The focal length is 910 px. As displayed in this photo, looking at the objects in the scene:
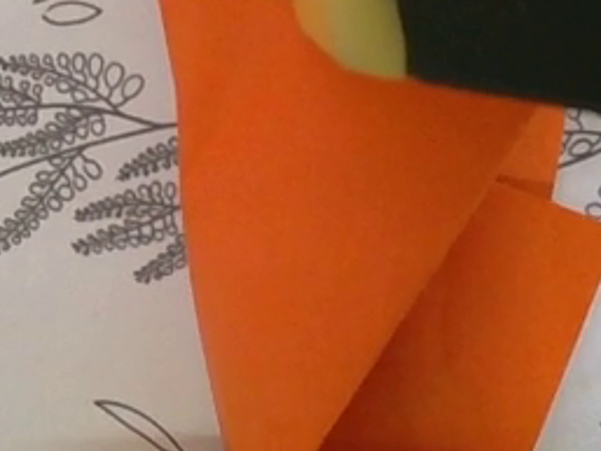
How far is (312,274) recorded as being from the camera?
0.235 feet

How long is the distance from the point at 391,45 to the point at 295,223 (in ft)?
0.083

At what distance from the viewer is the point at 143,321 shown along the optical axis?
0.317ft

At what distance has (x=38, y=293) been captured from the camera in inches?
3.81

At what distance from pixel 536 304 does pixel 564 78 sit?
0.055 metres

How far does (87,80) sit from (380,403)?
45mm

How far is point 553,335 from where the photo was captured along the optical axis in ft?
0.307

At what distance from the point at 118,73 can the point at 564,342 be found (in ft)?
0.175

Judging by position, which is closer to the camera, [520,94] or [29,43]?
[520,94]

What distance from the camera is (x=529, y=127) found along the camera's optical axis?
0.091 metres

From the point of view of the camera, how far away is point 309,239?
0.233 ft

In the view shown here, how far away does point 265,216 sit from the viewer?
2.85 inches

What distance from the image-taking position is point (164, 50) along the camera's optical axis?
95 millimetres

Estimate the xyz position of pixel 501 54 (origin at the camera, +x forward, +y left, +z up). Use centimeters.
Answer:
(4.3, -0.9, 0.8)

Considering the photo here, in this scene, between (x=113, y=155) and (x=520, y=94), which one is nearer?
(x=520, y=94)

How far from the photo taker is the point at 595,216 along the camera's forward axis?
0.310 feet

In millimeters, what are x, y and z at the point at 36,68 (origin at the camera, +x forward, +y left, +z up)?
(95, 28, 17)

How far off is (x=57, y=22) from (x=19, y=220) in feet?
0.071

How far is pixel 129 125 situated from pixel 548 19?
0.062m

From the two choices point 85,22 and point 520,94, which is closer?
point 520,94

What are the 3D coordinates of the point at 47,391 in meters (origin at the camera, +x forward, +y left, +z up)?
(0.098, 0.027, -0.018)
